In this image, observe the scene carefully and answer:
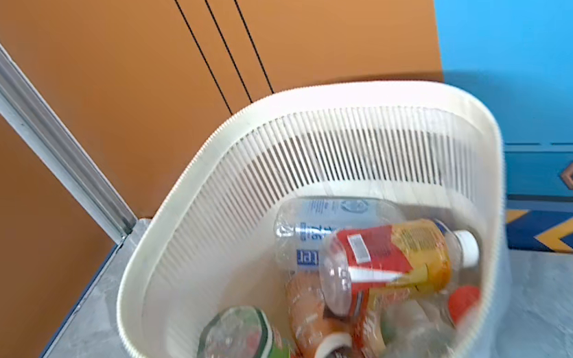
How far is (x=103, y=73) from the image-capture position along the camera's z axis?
2.104ft

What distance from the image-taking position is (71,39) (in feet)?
2.022

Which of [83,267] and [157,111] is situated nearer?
[157,111]

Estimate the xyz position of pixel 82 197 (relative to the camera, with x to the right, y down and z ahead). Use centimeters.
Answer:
(-34.3, 2.6, 83.3)

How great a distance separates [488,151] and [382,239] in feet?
0.380

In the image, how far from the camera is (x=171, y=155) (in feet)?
2.365

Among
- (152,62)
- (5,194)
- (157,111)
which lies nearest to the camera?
(152,62)

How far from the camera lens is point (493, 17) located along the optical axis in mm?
393

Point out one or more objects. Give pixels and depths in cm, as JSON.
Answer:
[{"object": "red-and-yellow labelled bottle", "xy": [389, 265], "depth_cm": 37.1}]

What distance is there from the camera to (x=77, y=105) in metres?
0.718

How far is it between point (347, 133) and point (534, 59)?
186mm

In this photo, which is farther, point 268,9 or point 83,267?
point 83,267

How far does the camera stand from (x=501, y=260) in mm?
244

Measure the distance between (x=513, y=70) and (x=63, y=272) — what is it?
2.427 feet

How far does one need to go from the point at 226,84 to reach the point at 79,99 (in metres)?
0.263

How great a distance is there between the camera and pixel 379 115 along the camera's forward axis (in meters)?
0.396

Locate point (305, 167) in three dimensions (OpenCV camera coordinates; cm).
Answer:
(2.1, -1.2, 46.3)

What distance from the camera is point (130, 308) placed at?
1.055 feet
